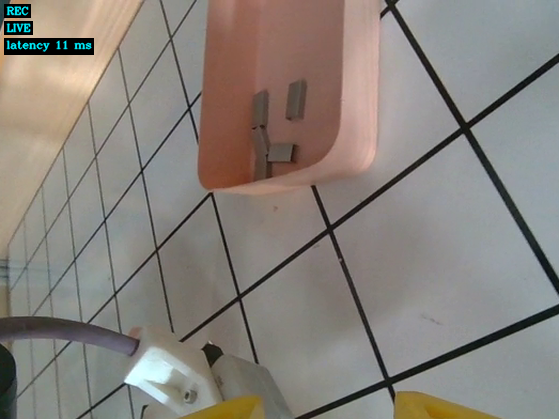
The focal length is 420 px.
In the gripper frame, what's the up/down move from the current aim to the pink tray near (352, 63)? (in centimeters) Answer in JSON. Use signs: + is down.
{"down_cm": -6.7}
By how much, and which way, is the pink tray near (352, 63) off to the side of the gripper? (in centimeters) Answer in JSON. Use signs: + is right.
{"right_cm": 1.5}
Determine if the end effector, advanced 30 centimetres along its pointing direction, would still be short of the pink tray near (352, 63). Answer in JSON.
{"answer": false}
